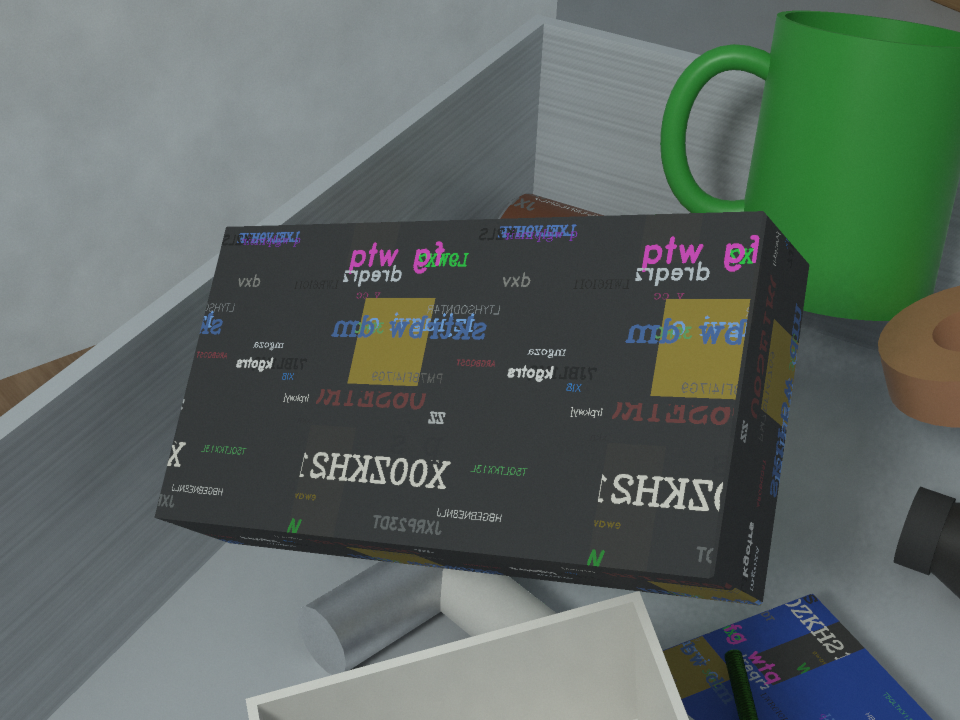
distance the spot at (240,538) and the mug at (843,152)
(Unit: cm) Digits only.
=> 25.8
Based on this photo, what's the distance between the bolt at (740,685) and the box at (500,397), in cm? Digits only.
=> 15.1
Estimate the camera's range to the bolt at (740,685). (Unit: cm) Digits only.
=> 47.7
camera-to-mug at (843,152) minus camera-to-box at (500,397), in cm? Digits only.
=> 15.1
